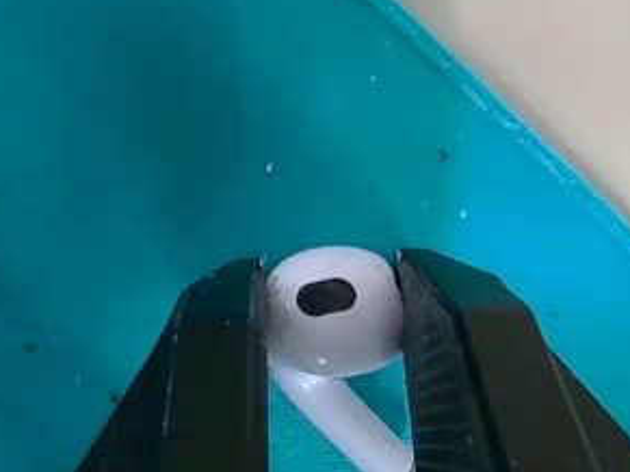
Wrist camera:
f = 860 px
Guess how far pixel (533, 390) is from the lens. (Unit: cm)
7.1 cm.
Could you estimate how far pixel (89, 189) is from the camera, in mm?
Roughly 127 mm.
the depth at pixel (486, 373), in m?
Maybe 0.073 m.
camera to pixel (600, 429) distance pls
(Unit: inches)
That's 2.8 in.
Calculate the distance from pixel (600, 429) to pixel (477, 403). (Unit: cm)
Just about 1.0 cm.
